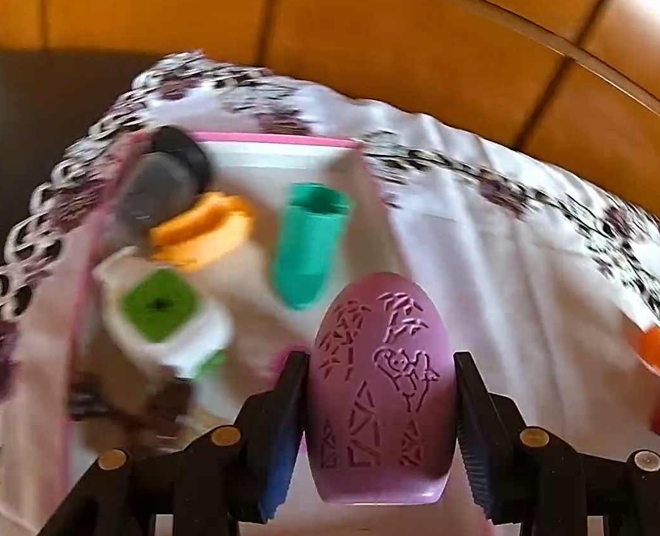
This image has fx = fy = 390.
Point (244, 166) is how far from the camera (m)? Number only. 0.303
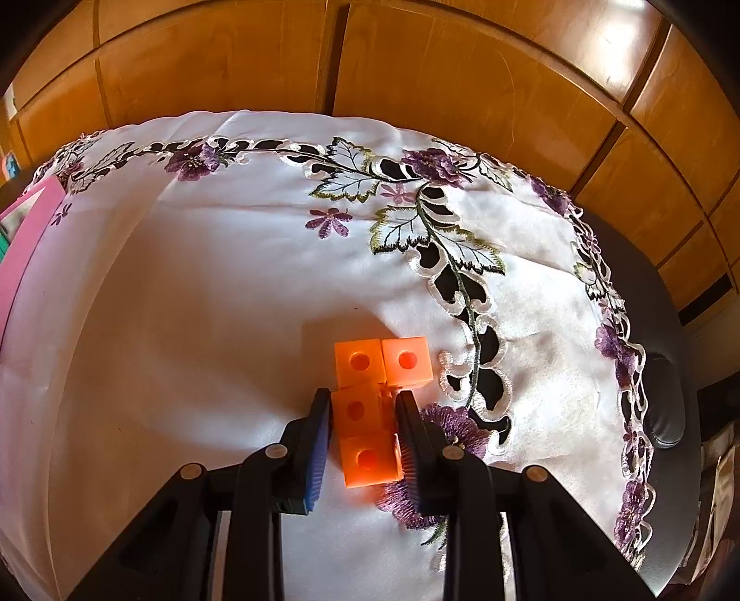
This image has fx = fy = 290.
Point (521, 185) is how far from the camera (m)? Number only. 0.240
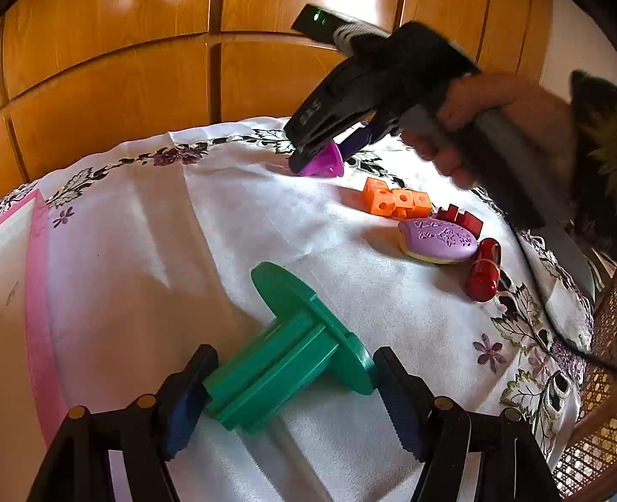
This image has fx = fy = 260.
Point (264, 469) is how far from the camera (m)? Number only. 0.077
